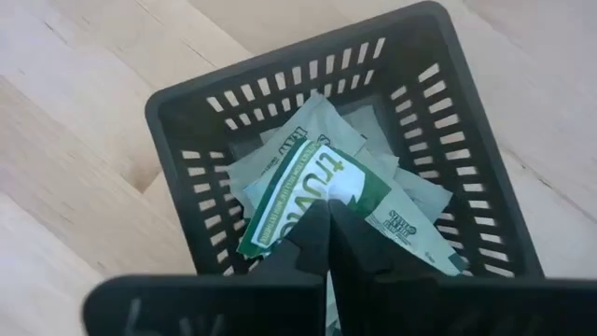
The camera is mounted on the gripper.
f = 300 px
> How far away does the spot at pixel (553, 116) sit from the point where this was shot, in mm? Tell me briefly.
Looks like 161 millimeters.
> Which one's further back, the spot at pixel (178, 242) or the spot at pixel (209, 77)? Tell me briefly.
My answer is the spot at pixel (178, 242).
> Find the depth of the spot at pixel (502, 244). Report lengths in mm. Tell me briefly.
Its depth is about 112 millimeters.
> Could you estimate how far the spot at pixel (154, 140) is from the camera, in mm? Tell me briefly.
Around 106 millimeters.
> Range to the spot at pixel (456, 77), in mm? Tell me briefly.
It's 107 millimeters away.
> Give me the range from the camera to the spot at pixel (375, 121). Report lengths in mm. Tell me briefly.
Close to 157 millimeters.
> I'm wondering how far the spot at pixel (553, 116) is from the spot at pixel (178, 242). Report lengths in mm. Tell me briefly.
Estimated: 211 millimeters.
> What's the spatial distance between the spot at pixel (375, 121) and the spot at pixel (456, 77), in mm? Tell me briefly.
Roughly 53 millimeters in a straight line.
